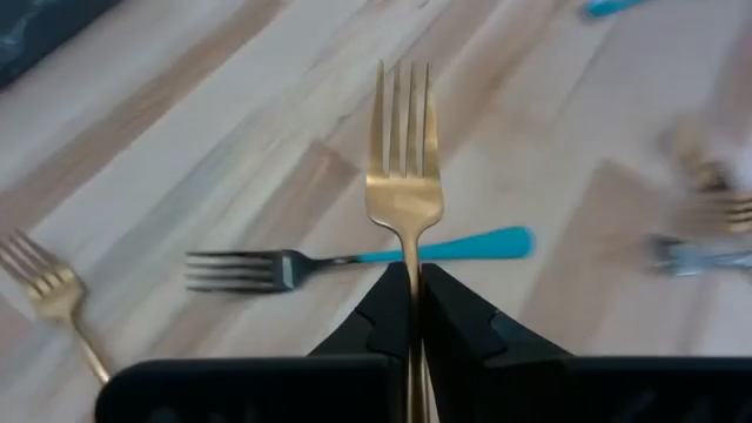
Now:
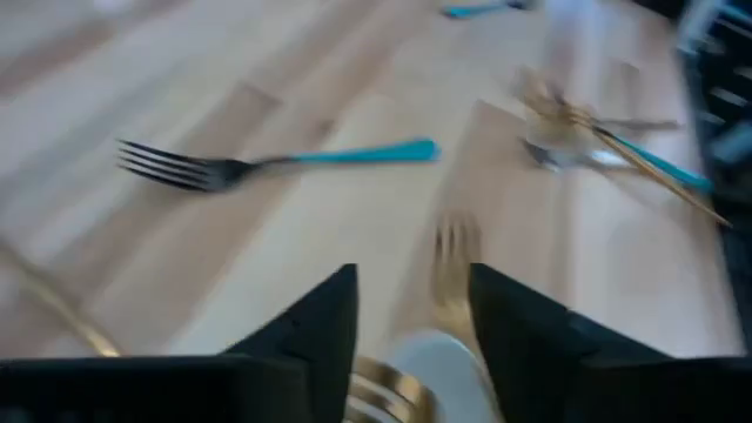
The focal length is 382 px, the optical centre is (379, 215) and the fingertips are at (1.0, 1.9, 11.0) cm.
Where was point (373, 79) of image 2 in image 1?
[471, 126]
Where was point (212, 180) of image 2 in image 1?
[272, 276]
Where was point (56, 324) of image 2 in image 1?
out of view
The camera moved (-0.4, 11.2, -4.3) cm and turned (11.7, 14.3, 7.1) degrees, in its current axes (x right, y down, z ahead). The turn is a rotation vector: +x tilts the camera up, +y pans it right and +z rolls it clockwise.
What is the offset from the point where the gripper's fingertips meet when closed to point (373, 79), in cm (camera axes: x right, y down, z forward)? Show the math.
Same point in image 1: (471, 126)
Lens distortion: small
Corrected for the turn = (471, 126) rotated by (-11.7, -14.3, -7.1) degrees = (366, 203)
Disparity in y = 203 - 79 = 124 px
Pixels from centre = 203 - 215 = -12 px
Depth = (focal length * move down - pixels from centre * move ahead) / disparity = (382 * 11.2 - (-12) * (-4.3)) / 124 = (4278.4 - 51.6) / 124 = 4226.8 / 124 = 34.1 cm
Right of the camera = (x - centre x) * depth / focal length = (373 - 379) * 34.1 / 382 = -0.5 cm
Down from the camera = (y - centre y) * depth / focal length = (79 - 215) * 34.1 / 382 = -12.1 cm
Offset = (right, down, depth) - fingertips = (-0.5, -12.1, 34.1) - (1.0, 1.9, 11.0) = (-1.5, -14.0, 23.1) cm
Between the fingers? no
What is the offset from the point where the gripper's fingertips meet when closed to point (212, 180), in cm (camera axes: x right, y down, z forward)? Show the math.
Same point in image 1: (272, 276)
Lens distortion: small
Corrected for the turn = (272, 276) rotated by (-11.7, -14.3, -7.1) degrees = (163, 394)
Disparity in y = 394 - 180 = 214 px
Pixels from centre = 394 - 215 = 179 px
Depth = (focal length * move down - pixels from centre * move ahead) / disparity = (382 * 11.2 - 179 * (-4.3)) / 214 = (4278.4 - (-769.7)) / 214 = 5048.1 / 214 = 23.6 cm
Right of the camera = (x - centre x) * depth / focal length = (212 - 379) * 23.6 / 382 = -10.3 cm
Down from the camera = (y - centre y) * depth / focal length = (180 - 215) * 23.6 / 382 = -2.2 cm
Offset = (right, down, depth) - fingertips = (-10.3, -2.2, 23.6) - (1.0, 1.9, 11.0) = (-11.3, -4.1, 12.6) cm
Between the fingers? no
